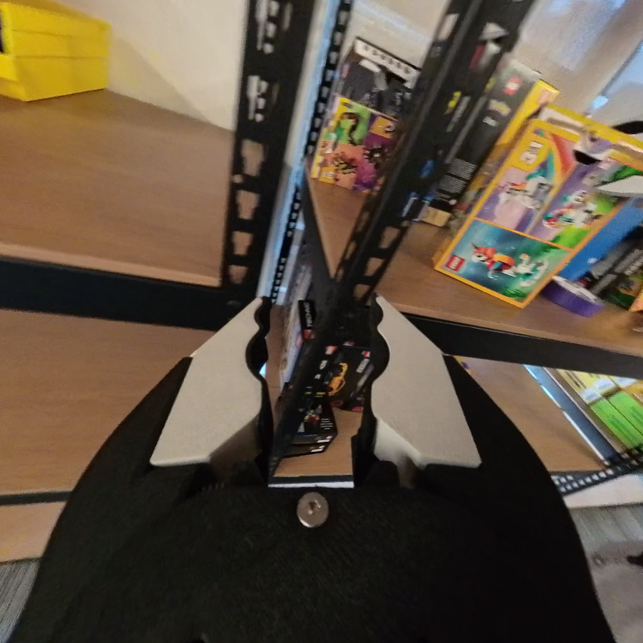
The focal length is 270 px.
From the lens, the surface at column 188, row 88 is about 602 millimetres away.
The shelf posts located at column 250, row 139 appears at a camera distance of 166 millimetres.
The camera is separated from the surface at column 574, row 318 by 438 millimetres.
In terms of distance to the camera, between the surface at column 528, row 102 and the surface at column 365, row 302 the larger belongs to the surface at column 528, row 102.
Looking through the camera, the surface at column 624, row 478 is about 1766 millimetres away.
